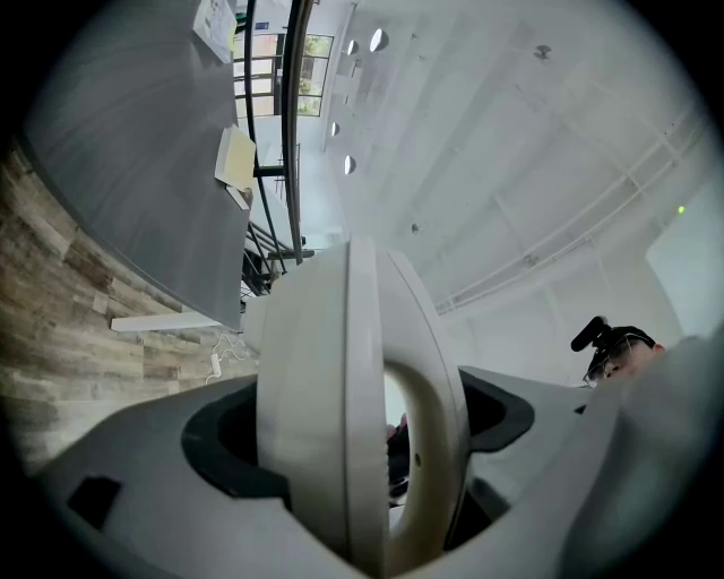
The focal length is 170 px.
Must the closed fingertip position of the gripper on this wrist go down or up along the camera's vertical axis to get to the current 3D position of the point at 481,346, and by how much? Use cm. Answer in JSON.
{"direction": "down", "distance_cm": 94.8}

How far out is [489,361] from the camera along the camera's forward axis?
90.16 inches

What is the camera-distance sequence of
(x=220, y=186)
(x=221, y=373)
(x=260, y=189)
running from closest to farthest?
(x=220, y=186) < (x=260, y=189) < (x=221, y=373)

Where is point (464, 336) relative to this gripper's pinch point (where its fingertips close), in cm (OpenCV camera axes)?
(185.6, 85.2, 268.6)

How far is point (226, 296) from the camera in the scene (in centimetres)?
56.3

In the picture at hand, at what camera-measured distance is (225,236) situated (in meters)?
0.564

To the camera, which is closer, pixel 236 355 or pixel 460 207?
pixel 236 355

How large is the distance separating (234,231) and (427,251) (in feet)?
12.331

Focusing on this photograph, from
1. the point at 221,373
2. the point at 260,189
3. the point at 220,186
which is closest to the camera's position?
the point at 220,186

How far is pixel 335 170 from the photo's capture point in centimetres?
580.0

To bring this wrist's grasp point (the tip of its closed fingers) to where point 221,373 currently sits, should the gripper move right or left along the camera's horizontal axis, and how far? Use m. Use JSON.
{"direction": "left", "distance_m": 1.487}

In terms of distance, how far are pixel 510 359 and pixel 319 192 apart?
653.7cm

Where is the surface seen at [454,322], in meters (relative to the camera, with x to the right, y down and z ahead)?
(1.746, 0.683, 2.993)

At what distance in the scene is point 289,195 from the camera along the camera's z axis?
42.17 inches

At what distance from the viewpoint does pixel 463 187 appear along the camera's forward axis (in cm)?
253.9

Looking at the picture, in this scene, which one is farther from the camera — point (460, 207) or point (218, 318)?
point (460, 207)

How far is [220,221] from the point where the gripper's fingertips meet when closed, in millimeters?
740

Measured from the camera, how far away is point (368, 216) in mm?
5165

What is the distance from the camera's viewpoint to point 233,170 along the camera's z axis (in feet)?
1.540

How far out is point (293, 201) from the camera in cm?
113.2

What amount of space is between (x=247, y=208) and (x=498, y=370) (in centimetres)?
350.0

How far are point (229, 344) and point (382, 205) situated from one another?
5276 millimetres

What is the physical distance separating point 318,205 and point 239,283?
519.3 centimetres

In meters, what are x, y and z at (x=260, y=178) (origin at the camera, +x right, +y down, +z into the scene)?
(-0.655, -0.705, 0.902)

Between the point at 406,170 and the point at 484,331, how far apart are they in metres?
4.098

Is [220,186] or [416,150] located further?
[416,150]

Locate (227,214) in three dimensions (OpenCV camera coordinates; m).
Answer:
(-0.556, -0.302, 0.571)
